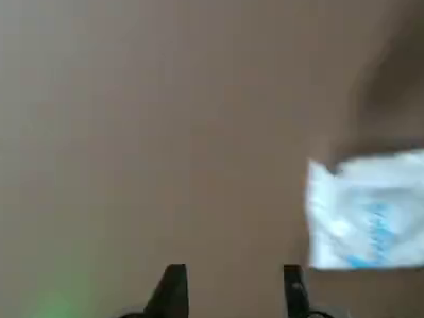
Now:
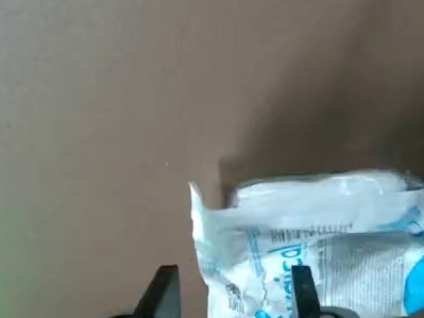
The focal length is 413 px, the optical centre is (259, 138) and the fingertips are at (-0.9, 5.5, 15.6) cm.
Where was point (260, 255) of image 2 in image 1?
[356, 212]
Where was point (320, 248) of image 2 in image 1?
[398, 201]
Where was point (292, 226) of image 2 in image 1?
[380, 189]
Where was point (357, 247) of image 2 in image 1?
out of view
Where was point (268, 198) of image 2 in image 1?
[363, 170]
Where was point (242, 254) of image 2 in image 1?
[342, 208]
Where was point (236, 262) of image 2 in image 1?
[337, 214]
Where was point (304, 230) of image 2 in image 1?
[388, 192]
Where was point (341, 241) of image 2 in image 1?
[414, 199]
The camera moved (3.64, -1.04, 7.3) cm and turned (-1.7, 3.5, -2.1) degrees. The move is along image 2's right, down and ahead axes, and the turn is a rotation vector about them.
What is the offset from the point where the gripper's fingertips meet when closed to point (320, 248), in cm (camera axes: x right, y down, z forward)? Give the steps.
Match in image 1: (398, 201)
Lens distortion: small
With the camera's turn undone = (398, 201) rotated by (1.7, -3.5, 2.1) degrees = (368, 192)
Disparity in y = 192 - 248 = -56 px
Pixels from centre = 192 - 138 = 54 px
Depth = (focal length * move down - pixels from centre * move ahead) / disparity = (413 * (-1.04) - 54 * 7.3) / (-56) = (-429.52 - 394.2) / (-56) = -823.72 / (-56) = 14.7 cm
Right of the camera = (x - centre x) * depth / focal length = (320 - 259) * 14.7 / 413 = 2.2 cm
Down from the camera = (y - centre y) * depth / focal length = (248 - 138) * 14.7 / 413 = 3.9 cm
From the fingertips = (right, down, depth) - fingertips = (2.2, 3.9, 14.7) - (-0.9, 5.5, 15.6) = (3.1, -1.6, -0.9) cm
Would closing now pinch that exact spot? maybe
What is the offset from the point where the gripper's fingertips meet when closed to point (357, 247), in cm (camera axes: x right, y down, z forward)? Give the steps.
Match in image 1: out of view, so can't triangulate
Estimated depth ~ 15.7 cm
Right of the camera = (x - centre x) * depth / focal length = (357 - 259) * 15.7 / 413 = 3.7 cm
Down from the camera = (y - centre y) * depth / focal length = (247 - 138) * 15.7 / 413 = 4.1 cm
From the fingertips = (right, down, depth) - fingertips = (3.7, 4.1, 15.7) - (-0.9, 5.5, 15.6) = (4.6, -1.4, 0.1) cm
Would closing now pinch that exact spot? maybe
